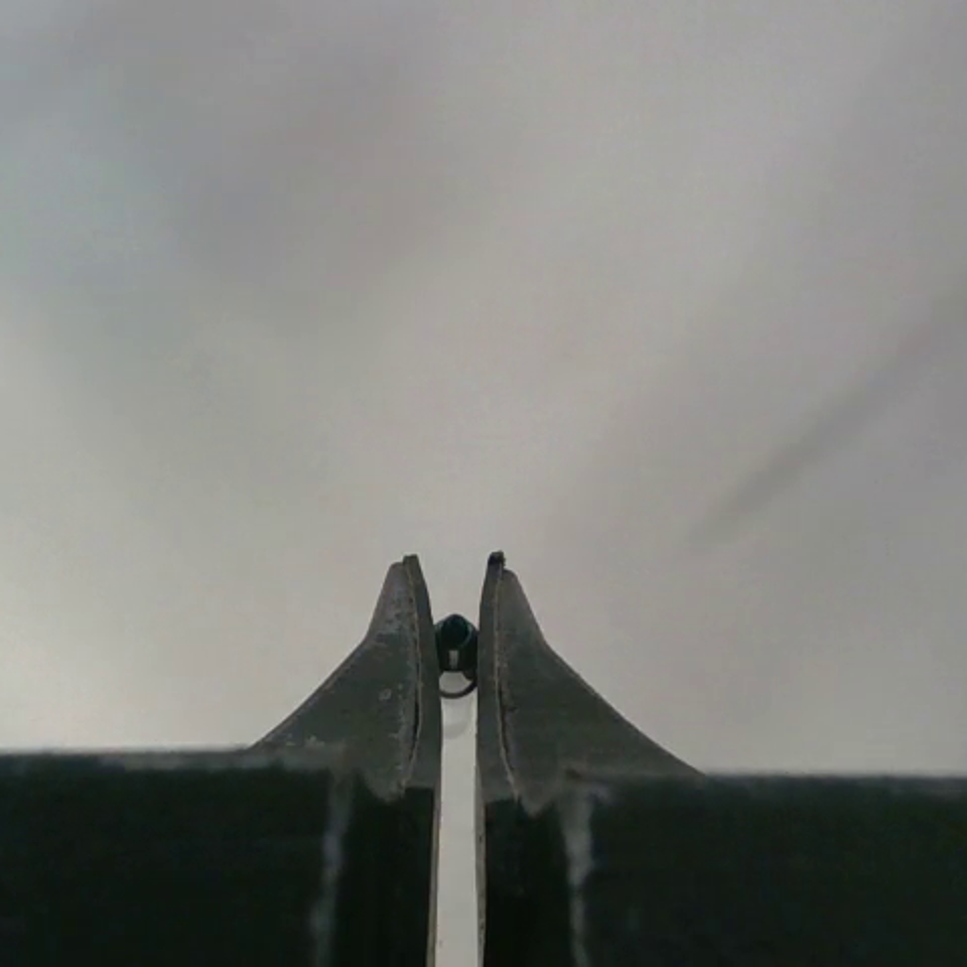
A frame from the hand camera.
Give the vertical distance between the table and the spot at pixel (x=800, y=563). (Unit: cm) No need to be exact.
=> about 0 centimetres
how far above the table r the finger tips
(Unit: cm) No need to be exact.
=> about 19 centimetres
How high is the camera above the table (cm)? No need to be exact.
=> about 33 centimetres
